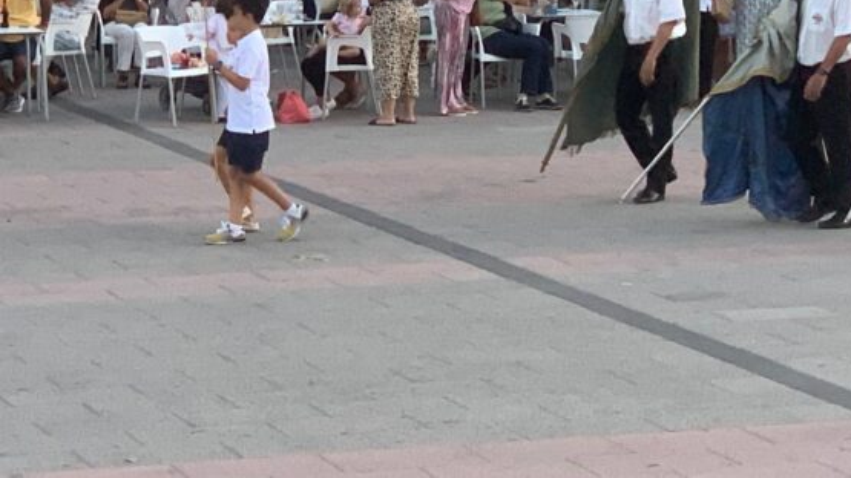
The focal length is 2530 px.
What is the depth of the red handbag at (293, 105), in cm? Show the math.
Opposite edges: (274, 114), (311, 114)
Real size ≈ 29.1 cm
Size in pixels = 311 - 274 = 37 px
Distance from the camera = focal length × real size / size in pixels = 2530 × 29.1 / 37 = 1989.8 cm
